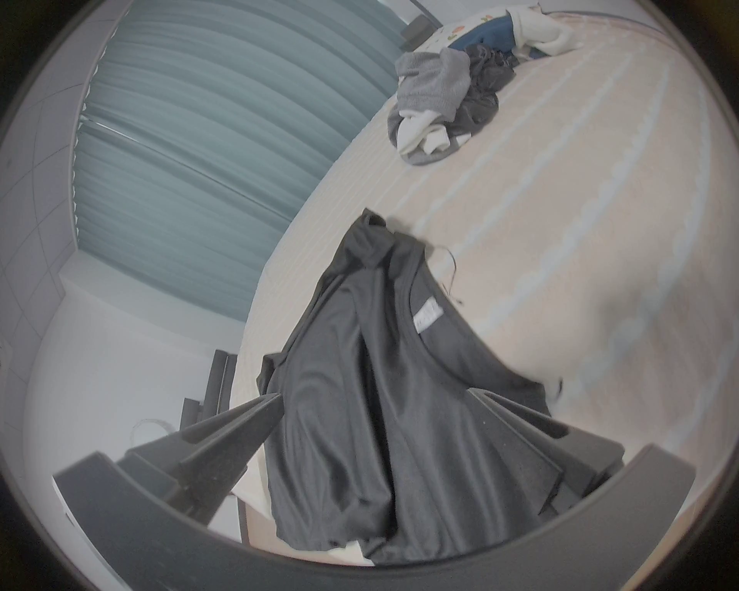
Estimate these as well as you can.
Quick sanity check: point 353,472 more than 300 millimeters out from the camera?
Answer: No.
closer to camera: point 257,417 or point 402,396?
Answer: Point 257,417.
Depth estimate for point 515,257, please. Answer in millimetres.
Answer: 140 millimeters.
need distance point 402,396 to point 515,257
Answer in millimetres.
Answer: 151 millimeters.
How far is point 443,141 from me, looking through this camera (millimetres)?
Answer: 227 millimeters.
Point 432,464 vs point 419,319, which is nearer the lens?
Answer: Point 432,464.
